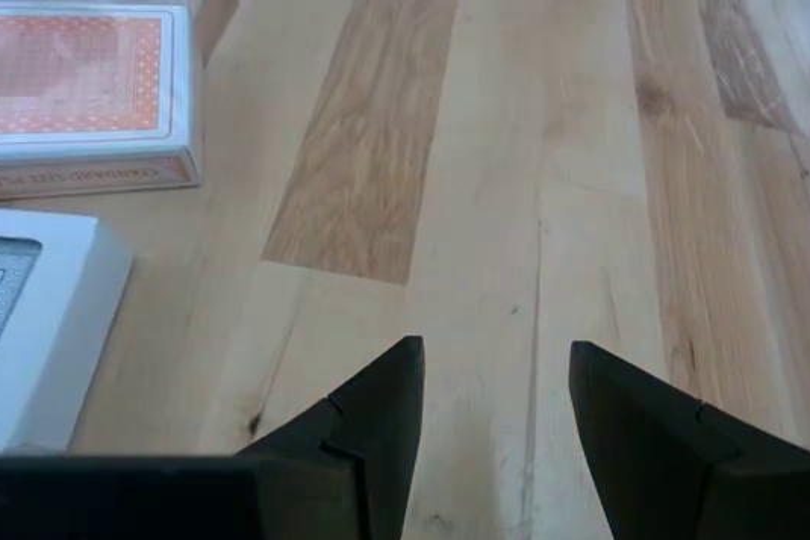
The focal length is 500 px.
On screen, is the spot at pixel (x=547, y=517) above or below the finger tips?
In the image, the spot at pixel (x=547, y=517) is below the finger tips.
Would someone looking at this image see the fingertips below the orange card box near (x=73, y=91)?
Yes.
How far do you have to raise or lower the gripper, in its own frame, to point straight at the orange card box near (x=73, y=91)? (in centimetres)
It's 5.6 cm up in the gripper's frame.
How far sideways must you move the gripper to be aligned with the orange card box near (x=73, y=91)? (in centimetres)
I'd say 12.6 cm left.
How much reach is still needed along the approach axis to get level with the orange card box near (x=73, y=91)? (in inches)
That'd be 2.5 in.
